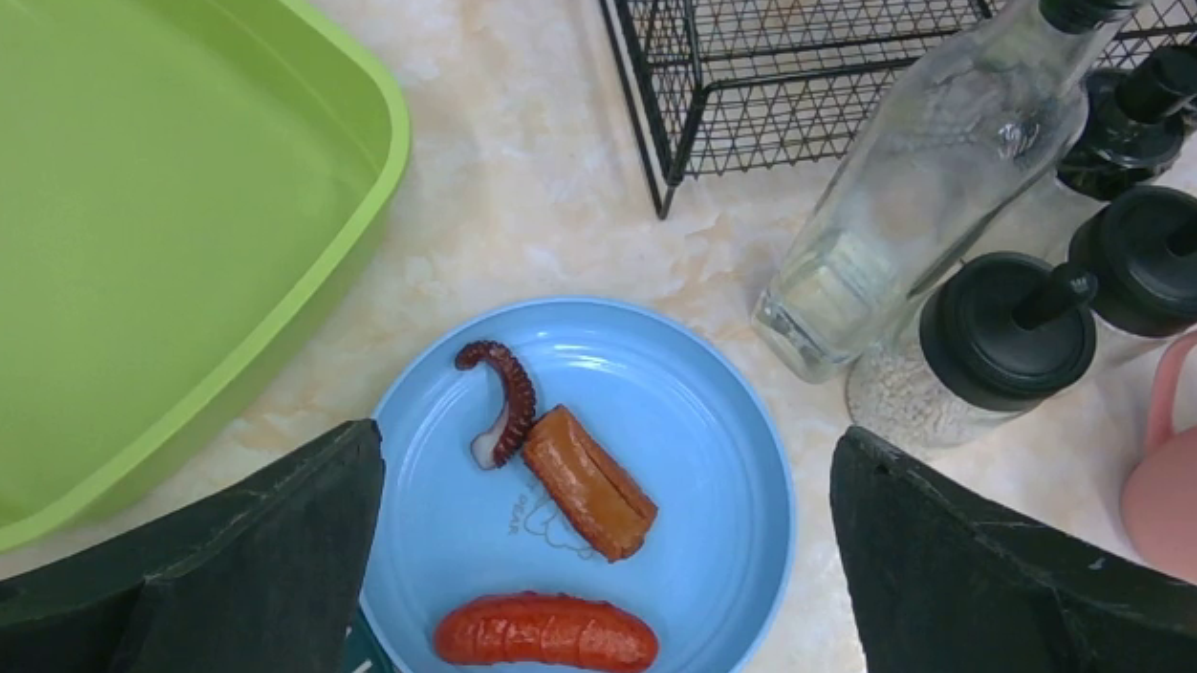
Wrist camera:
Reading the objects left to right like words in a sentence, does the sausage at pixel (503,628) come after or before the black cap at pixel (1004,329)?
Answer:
before
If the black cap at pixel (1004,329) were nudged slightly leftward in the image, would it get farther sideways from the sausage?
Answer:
no
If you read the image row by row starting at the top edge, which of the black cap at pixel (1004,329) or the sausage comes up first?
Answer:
the black cap
